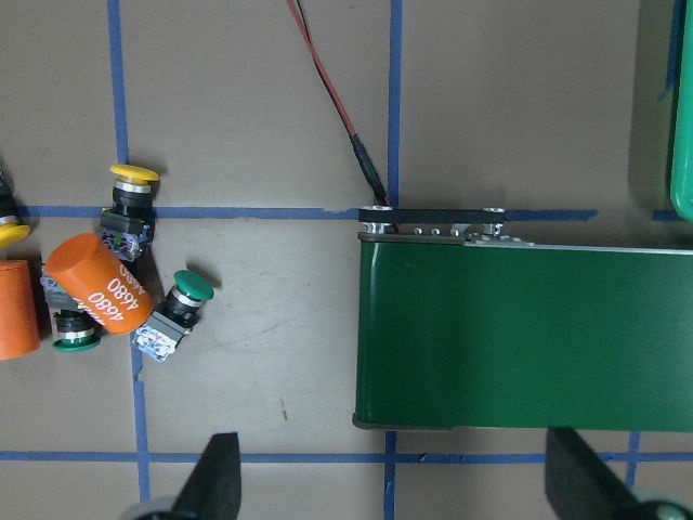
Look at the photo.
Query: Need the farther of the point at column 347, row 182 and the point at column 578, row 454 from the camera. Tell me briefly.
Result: The point at column 347, row 182, I'd say.
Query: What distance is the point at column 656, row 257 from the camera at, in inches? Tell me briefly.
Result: Roughly 15.4 inches.
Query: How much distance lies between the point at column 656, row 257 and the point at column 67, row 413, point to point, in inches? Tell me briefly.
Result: 21.1 inches or so.
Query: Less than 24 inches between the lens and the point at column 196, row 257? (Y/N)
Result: Y
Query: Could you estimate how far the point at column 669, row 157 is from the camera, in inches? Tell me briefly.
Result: 17.6 inches or so.
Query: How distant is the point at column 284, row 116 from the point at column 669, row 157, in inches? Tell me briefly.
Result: They're about 13.5 inches apart.
